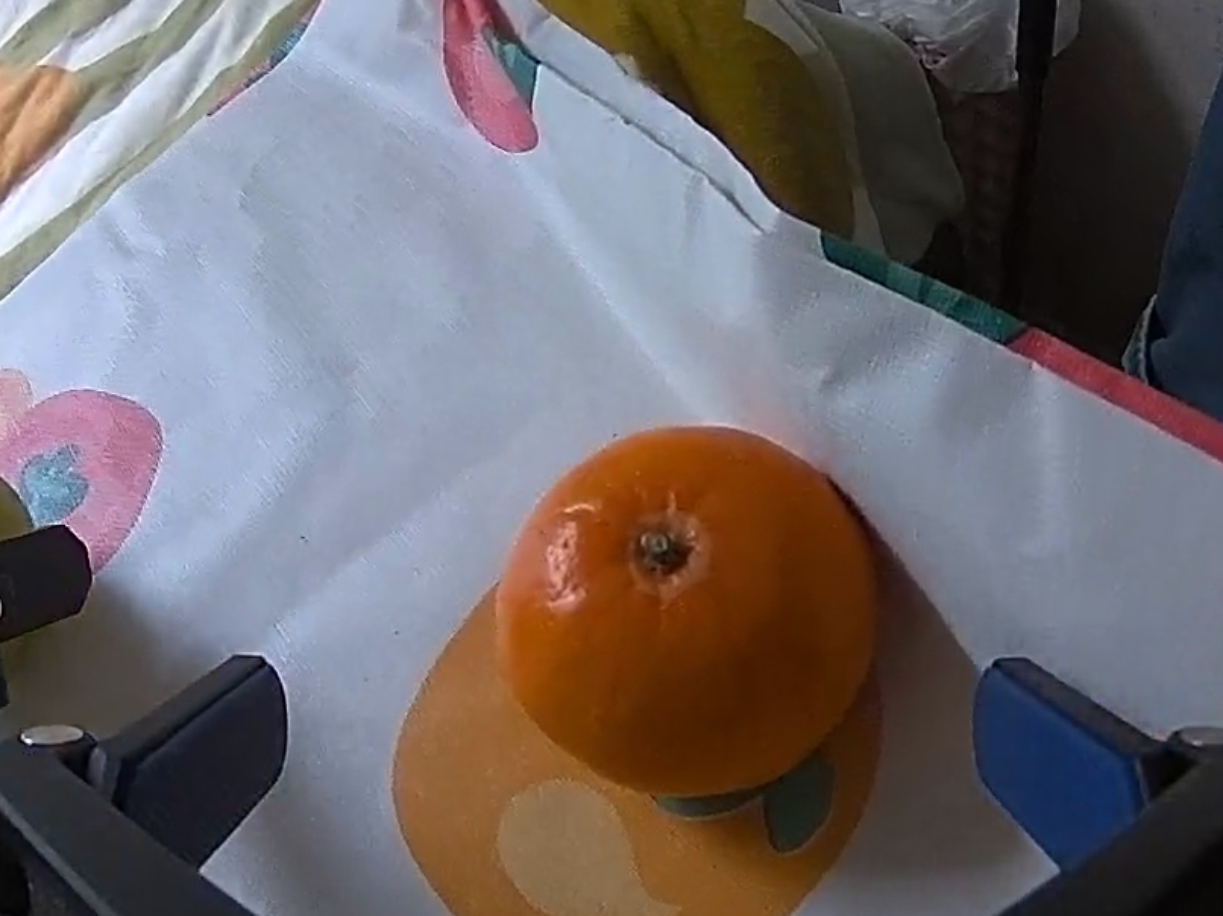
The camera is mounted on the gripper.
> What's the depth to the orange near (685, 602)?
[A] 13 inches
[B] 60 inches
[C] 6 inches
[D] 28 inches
[C] 6 inches
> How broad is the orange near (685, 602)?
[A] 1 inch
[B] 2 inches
[B] 2 inches
